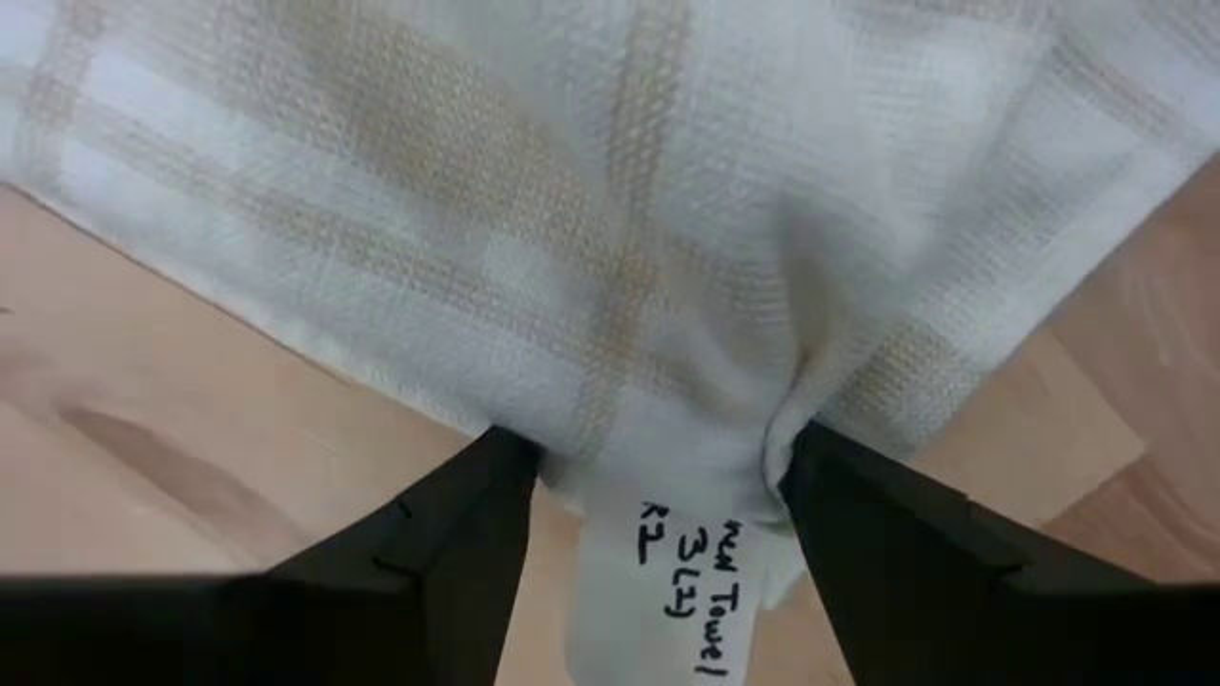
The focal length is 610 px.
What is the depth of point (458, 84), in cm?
8.4
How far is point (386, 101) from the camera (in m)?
0.09
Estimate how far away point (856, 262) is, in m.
0.09
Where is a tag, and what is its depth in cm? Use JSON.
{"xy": [671, 564], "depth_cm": 11.2}
